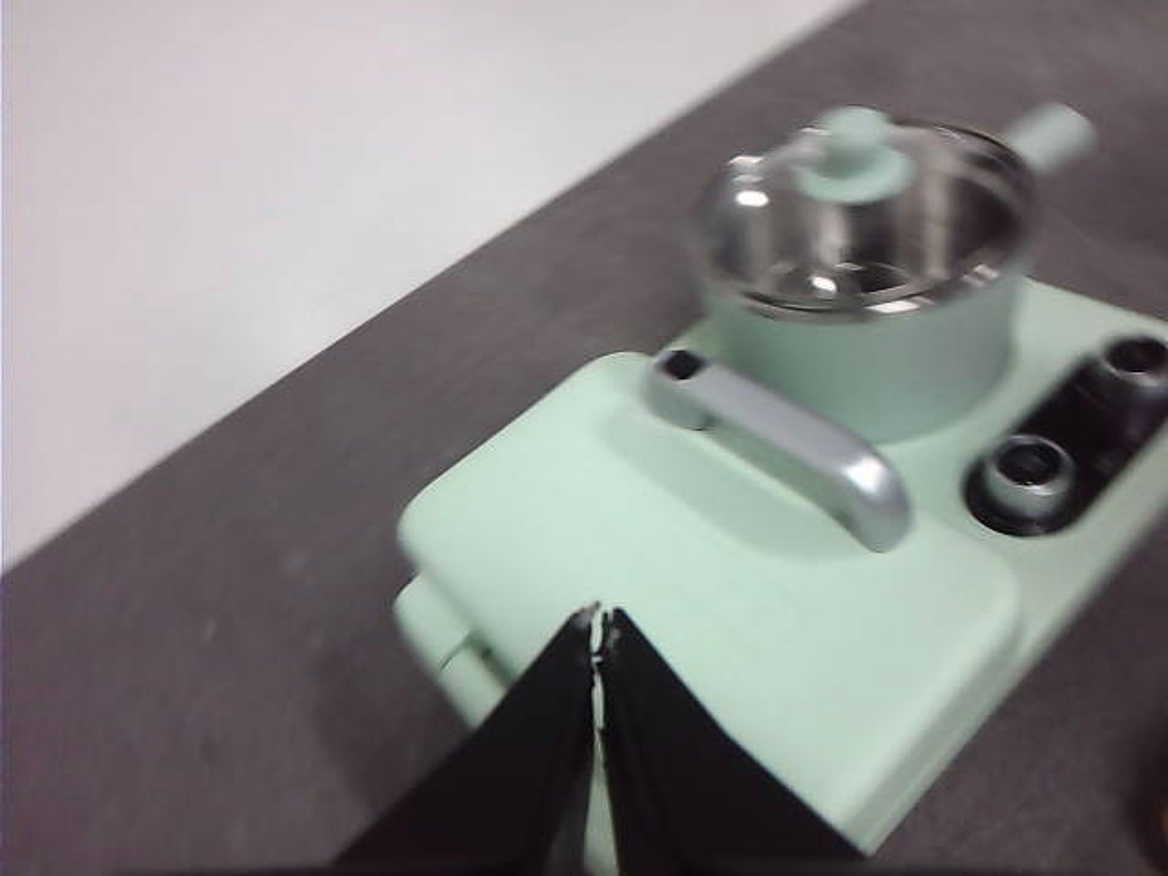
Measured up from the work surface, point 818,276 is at 3.7 inches.
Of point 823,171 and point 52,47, point 823,171 is lower.
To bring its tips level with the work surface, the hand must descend 10.7 inches.
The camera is 14.8 inches above the work surface.
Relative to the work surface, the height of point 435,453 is 0.0 inches.
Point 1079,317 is 2.2 inches above the work surface.
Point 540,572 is 3.4 inches above the work surface.
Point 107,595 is 0.0 inches above the work surface.
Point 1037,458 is 3.0 inches above the work surface.
